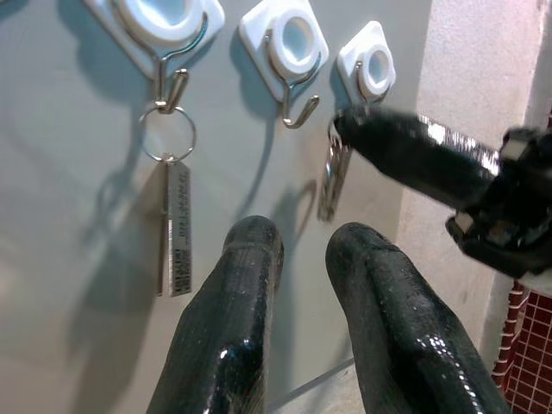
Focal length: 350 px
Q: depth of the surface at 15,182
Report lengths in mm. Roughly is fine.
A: 106 mm
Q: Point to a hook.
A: 178,89
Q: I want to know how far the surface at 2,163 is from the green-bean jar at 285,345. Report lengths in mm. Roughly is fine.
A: not in view
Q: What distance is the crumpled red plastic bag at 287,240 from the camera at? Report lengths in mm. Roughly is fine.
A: no crumpled red plastic bag in view
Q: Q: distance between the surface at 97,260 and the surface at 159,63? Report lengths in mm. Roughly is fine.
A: 74 mm
